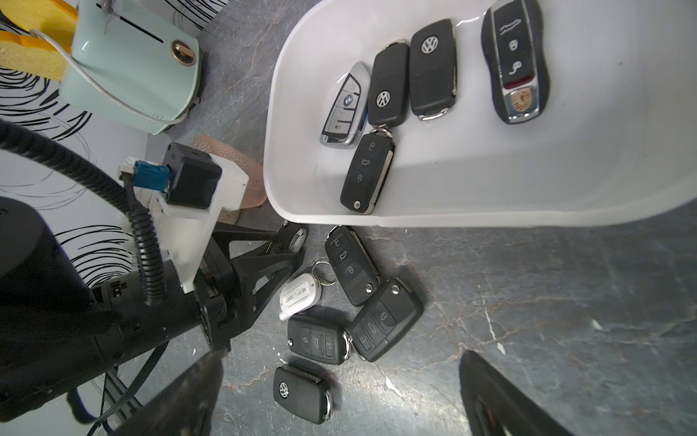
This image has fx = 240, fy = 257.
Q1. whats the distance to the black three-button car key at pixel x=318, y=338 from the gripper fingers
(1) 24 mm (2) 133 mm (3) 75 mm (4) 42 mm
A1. 2

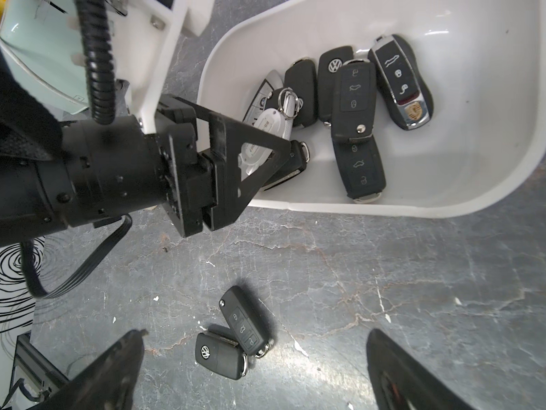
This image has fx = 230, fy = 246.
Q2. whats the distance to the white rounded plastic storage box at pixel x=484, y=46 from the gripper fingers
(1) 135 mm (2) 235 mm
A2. 2

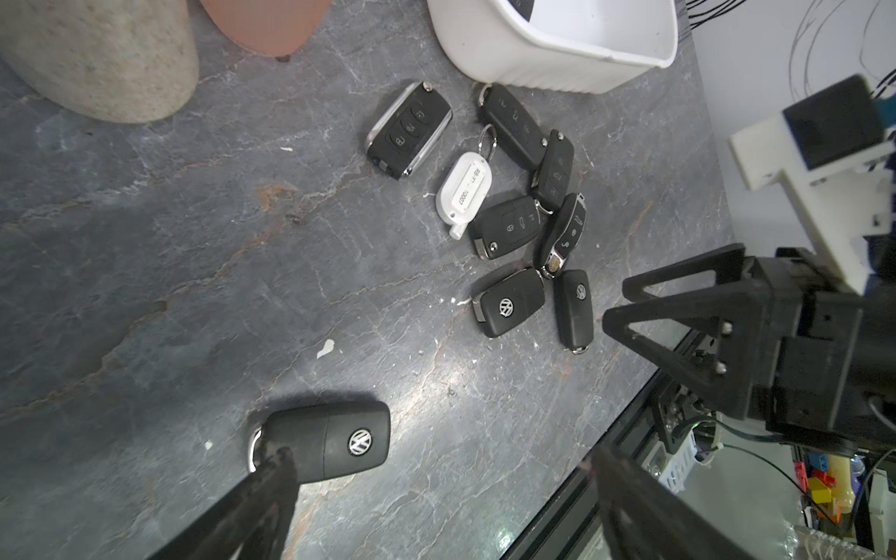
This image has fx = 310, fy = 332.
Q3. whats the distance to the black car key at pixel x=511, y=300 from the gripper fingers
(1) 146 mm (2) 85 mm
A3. 1

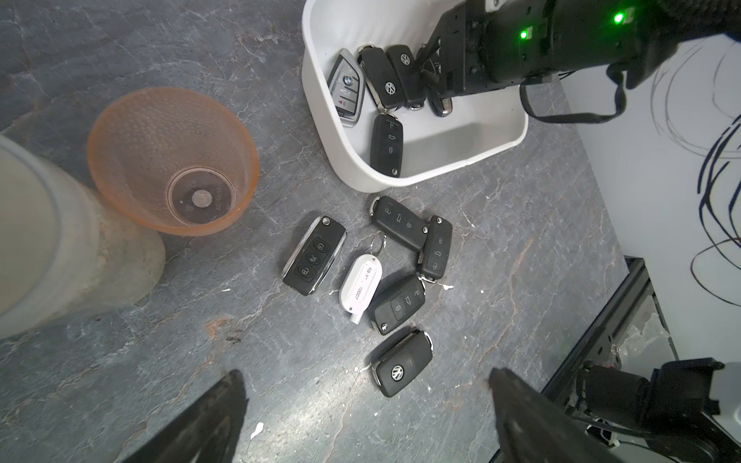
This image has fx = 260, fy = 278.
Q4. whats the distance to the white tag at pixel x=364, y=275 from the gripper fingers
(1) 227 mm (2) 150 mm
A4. 2

